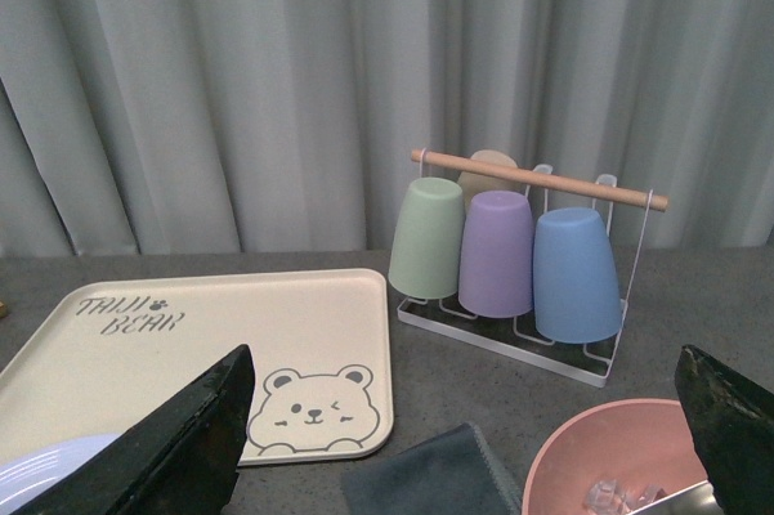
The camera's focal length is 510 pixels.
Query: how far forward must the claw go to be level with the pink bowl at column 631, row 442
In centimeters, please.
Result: Approximately 16.3 cm.
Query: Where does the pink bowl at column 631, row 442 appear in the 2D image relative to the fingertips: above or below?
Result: Below.
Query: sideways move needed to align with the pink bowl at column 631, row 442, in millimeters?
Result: Right: 144 mm.
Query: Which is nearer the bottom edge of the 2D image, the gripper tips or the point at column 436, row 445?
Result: The point at column 436, row 445.
